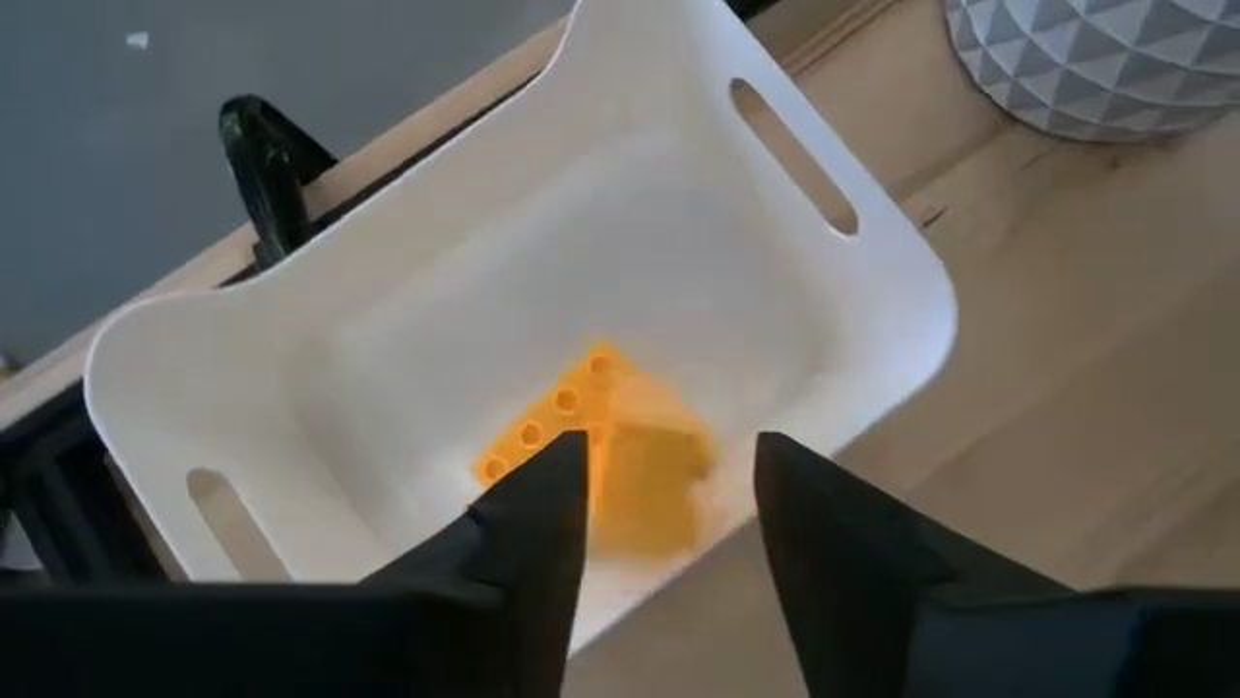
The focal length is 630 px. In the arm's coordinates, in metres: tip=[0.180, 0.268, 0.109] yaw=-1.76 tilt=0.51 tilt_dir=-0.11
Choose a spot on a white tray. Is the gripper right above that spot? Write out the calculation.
White tray: pixel (814, 291)
Spot straight below the gripper: (670, 460)
Gap right in the image ≈ 0.054 m
Gap up in the image ≈ 0.060 m
Image right, in the arm's axes = (cos(yaw), sin(yaw)) = (cos(-1.76), sin(-1.76)) = (-0.188, -0.982)
Image up, in the arm's axes = (-sin(yaw), cos(yaw)) = (0.982, -0.188)
Move = gap right × image right + gap up × image up = 0.054 × (-0.188, -0.982) + 0.060 × (0.982, -0.188) = (0.049, -0.064) m
Goal = tip + move = (0.180, 0.268) + (0.049, -0.064) = (0.229, 0.204) m
Distance to move = √(0.049² + (-0.064)²) = 0.081 m
Lined up (within 0.02 m)? 0.081 ≥ 0.02, so no
